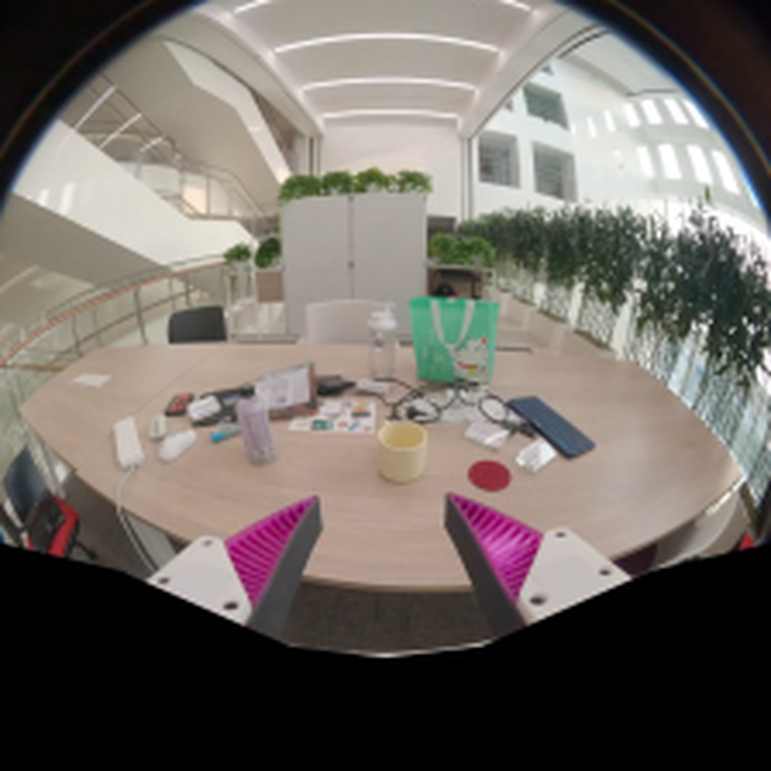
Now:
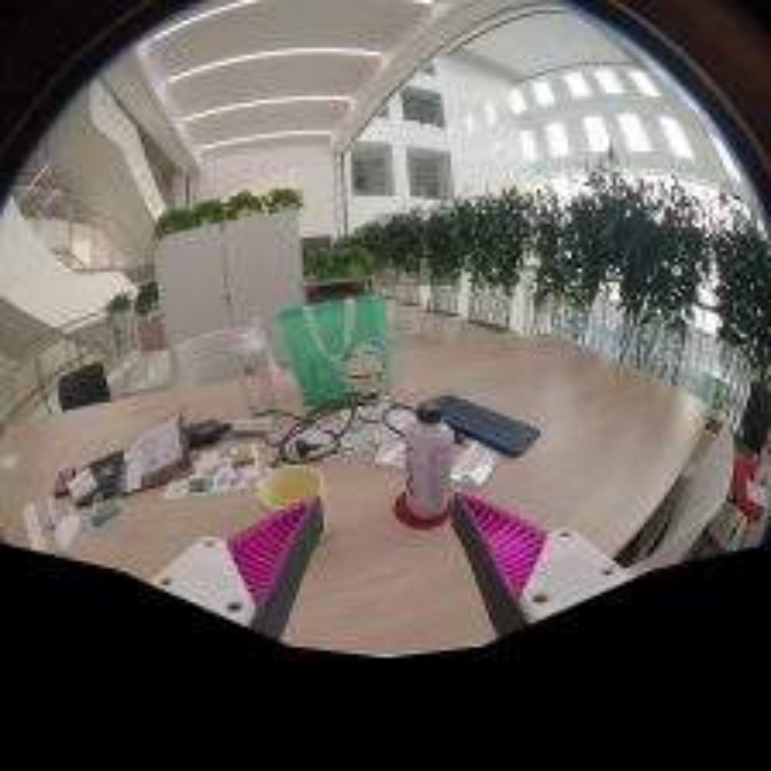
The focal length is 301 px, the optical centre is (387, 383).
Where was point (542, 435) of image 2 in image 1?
[595, 448]
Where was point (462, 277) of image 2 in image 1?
[576, 285]
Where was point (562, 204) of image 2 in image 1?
[670, 235]
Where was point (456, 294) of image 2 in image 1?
[567, 301]
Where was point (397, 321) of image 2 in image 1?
[510, 315]
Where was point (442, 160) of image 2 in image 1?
[566, 160]
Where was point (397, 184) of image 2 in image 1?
[522, 177]
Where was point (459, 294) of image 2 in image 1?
[570, 301]
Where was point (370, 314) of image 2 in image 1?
[484, 317]
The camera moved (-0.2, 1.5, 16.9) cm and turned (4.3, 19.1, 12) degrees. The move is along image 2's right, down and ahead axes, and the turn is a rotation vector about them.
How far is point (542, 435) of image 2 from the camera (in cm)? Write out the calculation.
Same point in image 1: (595, 448)
Lens distortion: too large to triangulate
Depth ≈ 58.9 cm
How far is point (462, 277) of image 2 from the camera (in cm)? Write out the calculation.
Same point in image 1: (576, 285)
Lens distortion: too large to triangulate
Depth ≈ 325.1 cm
